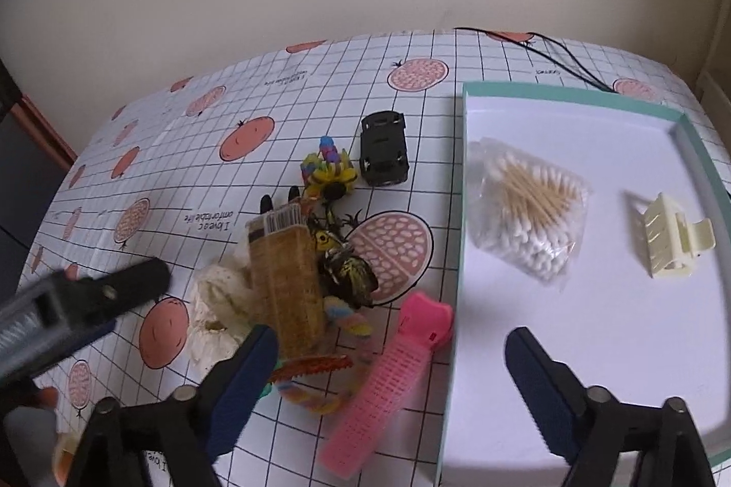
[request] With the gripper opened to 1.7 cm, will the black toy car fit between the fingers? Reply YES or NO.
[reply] NO
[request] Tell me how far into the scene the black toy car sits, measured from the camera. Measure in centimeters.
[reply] about 21.1 cm
